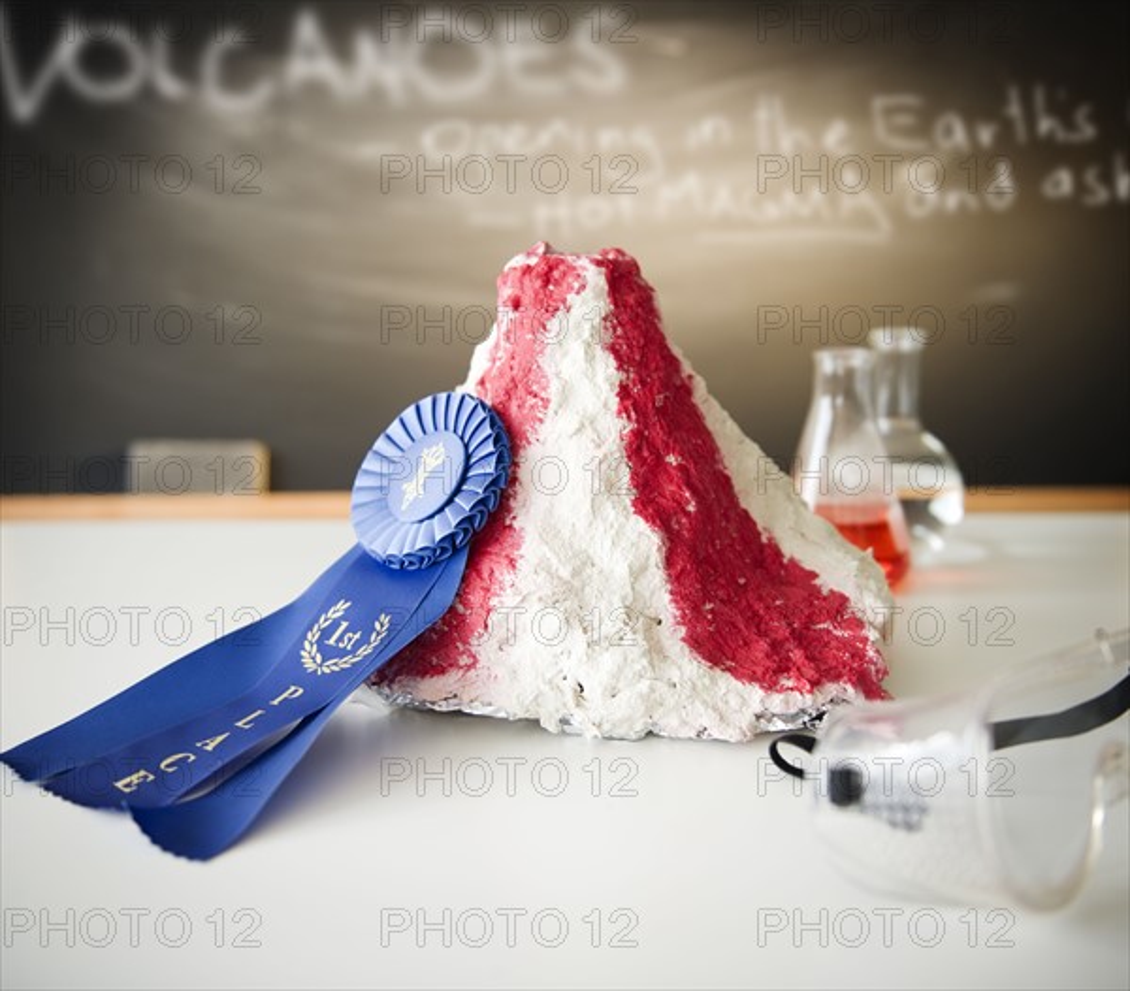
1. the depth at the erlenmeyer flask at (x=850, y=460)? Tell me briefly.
Roughly 54.1 in.
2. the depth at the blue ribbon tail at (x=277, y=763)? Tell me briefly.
Roughly 37.8 in.
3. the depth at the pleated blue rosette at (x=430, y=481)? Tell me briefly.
Roughly 41.5 in.
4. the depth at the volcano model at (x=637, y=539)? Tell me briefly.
Roughly 40.8 in.
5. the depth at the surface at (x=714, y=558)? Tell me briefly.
Roughly 41.8 in.
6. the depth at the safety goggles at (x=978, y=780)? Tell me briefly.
Roughly 31.6 in.
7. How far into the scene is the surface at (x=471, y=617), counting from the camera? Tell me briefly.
40.6 in.
